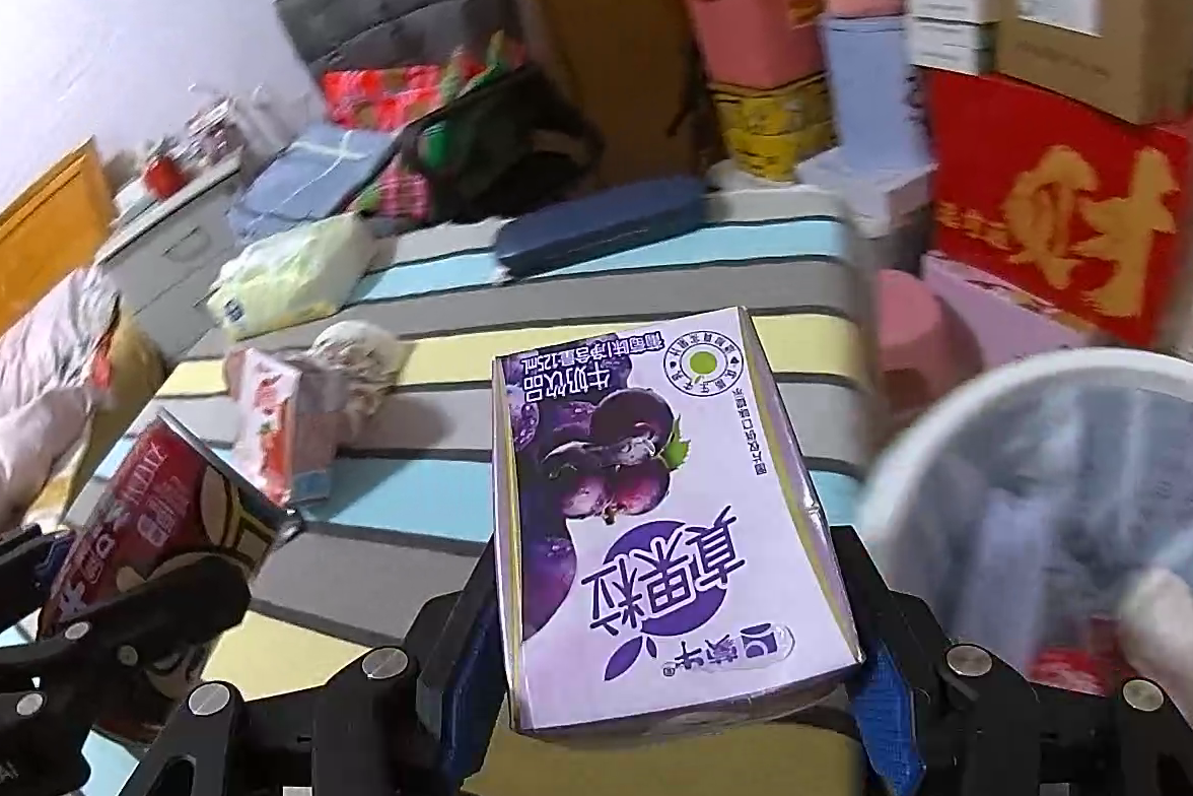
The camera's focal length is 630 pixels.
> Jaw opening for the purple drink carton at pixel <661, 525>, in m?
~0.050 metres
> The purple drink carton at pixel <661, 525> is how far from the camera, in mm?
~92 millimetres
